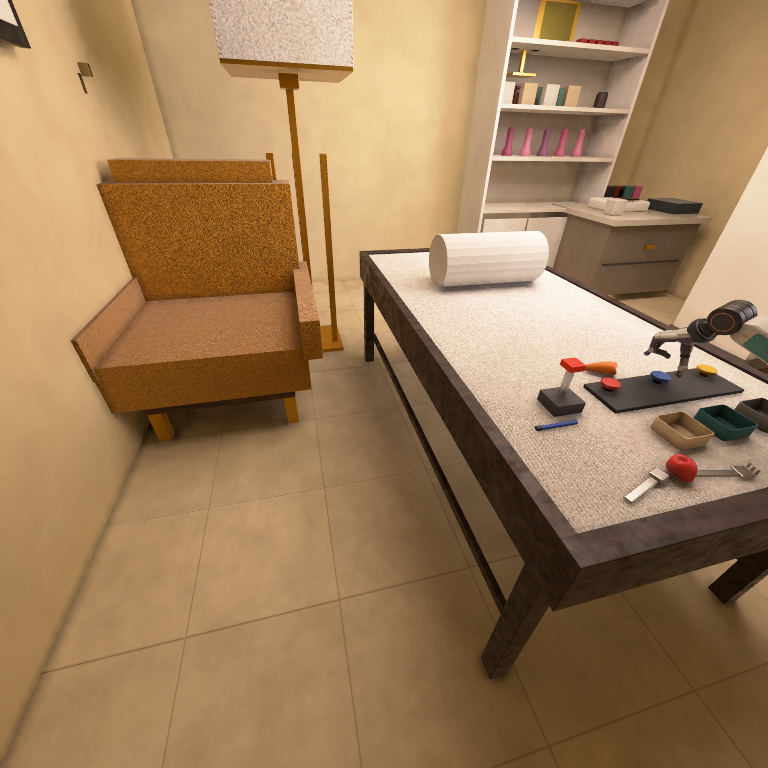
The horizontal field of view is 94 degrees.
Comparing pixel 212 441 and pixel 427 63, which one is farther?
pixel 427 63

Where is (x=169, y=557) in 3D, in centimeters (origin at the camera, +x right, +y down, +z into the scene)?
(-82.4, 66.7, 136.8)

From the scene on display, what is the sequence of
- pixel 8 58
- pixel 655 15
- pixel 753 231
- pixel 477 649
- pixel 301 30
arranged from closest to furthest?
pixel 477 649, pixel 8 58, pixel 301 30, pixel 753 231, pixel 655 15

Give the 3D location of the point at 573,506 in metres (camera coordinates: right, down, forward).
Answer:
(0.387, 0.250, 0.727)

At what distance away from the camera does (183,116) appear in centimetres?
290.9

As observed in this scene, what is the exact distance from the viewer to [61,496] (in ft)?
4.08

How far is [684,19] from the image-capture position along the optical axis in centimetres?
336.9

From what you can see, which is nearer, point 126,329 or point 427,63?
point 126,329

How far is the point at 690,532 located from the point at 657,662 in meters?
0.80

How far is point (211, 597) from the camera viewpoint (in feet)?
4.11

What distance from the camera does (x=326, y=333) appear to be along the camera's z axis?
286.0 centimetres

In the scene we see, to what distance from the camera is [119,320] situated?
1.75 metres

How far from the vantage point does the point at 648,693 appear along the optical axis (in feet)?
3.48

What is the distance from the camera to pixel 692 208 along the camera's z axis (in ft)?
10.87

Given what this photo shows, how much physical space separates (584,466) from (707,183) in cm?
421.9

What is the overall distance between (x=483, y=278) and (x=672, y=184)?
3.56 metres

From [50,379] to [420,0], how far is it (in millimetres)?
3759

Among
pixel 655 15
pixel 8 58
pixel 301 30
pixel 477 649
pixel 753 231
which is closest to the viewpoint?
pixel 477 649

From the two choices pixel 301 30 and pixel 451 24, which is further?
pixel 451 24

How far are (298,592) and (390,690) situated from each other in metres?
0.42

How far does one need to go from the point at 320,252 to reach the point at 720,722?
156.37 inches

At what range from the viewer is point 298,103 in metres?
3.04

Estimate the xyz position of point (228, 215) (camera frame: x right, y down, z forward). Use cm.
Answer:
(-84.7, -91.8, 193.9)
